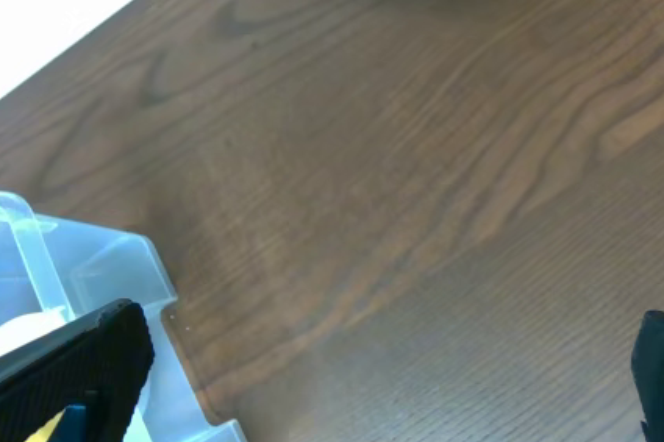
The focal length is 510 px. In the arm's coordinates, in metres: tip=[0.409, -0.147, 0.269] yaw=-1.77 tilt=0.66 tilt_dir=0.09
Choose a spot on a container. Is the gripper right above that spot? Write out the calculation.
Container: at (5, 264)
Where the gripper would land: (469, 287)
Error right in the image ≈ -0.326 m
Error up in the image ≈ 0.012 m
Image right, in the arm's axes = (cos(yaw), sin(yaw)) = (cos(-1.77), sin(-1.77)) = (-0.198, -0.980)
Image up, in the arm's axes = (-sin(yaw), cos(yaw)) = (0.980, -0.198)
Move = error right * image right + error up * image up = -0.326 * (-0.198, -0.980) + 0.012 * (0.980, -0.198) = (0.076, 0.317) m
New position = tip + move = (0.409, -0.147) + (0.076, 0.317) = (0.485, 0.170) m
Distance to move = sqrt(0.076^2 + 0.317^2) = 0.326 m
Lined up (within 0.02 m)? 0.326 >= 0.02, so no
